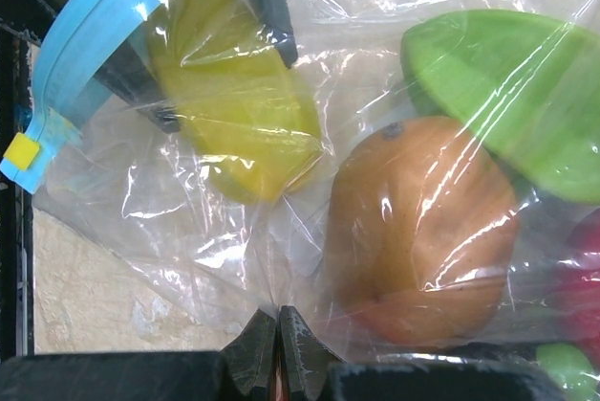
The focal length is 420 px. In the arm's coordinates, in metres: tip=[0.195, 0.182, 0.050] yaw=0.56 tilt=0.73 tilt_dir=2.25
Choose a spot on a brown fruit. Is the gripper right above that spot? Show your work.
Brown fruit: at (422, 211)
Going straight down, the gripper lands at: (288, 286)
Error right in the image ~ 0.046 m
Error up in the image ~ 0.035 m
Image right, in the arm's axes = (cos(yaw), sin(yaw)) = (cos(0.56), sin(0.56)) = (0.847, 0.531)
Image up, in the arm's axes = (-sin(yaw), cos(yaw)) = (-0.531, 0.847)
Move = error right * image right + error up * image up = 0.046 * (0.847, 0.531) + 0.035 * (-0.531, 0.847) = (0.020, 0.054) m
Goal = tip + move = (0.195, 0.182) + (0.020, 0.054) = (0.215, 0.236) m
Length of the move = sqrt(0.020**2 + 0.054**2) = 0.058 m
Lined up (within 0.02 m)? 0.058 >= 0.02, so no
